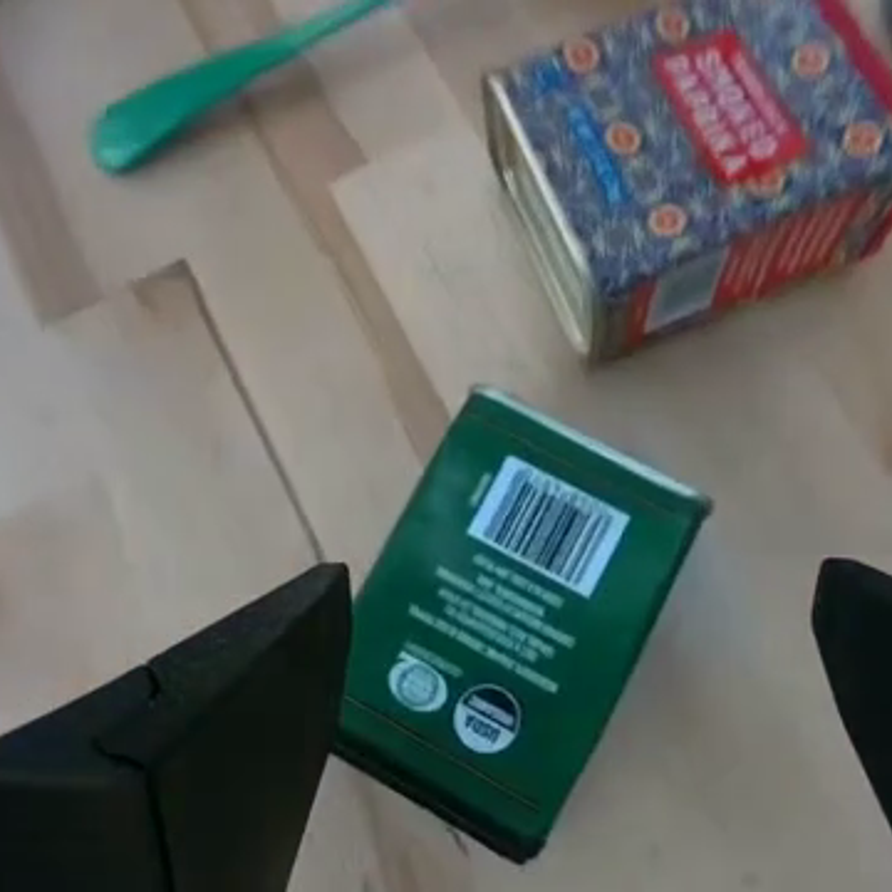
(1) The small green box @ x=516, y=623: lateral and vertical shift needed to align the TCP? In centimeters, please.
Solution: 0.9 centimeters left, 3.6 centimeters down
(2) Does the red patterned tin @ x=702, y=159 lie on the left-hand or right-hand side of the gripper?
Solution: right
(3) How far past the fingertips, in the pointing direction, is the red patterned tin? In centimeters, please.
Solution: 8.9 centimeters
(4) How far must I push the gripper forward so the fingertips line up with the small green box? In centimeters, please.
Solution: 5.0 centimeters
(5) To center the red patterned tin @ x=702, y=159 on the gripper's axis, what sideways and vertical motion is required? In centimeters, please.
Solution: 3.2 centimeters right, 5.6 centimeters up
